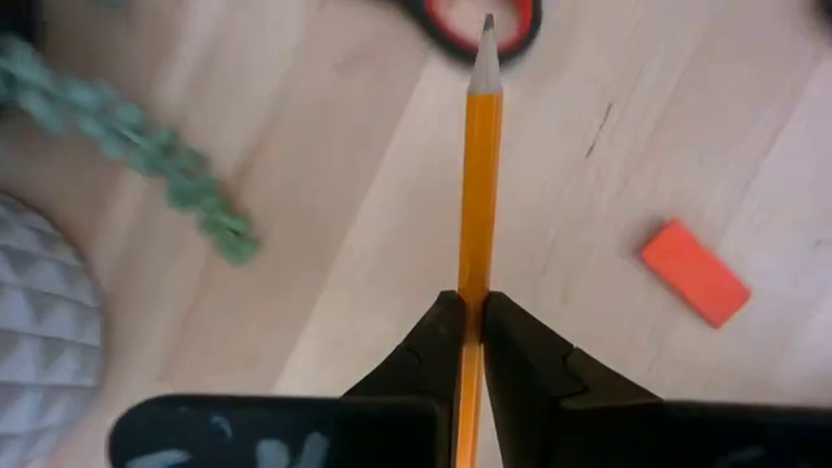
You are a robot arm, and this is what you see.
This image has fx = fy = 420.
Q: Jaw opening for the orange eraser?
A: 0.9 inches
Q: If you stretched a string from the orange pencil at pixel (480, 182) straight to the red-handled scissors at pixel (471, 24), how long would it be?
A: 4.2 inches
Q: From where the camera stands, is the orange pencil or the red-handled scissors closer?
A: the orange pencil
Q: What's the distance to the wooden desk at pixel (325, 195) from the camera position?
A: 6.8 inches
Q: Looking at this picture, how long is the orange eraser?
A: 1.9 inches
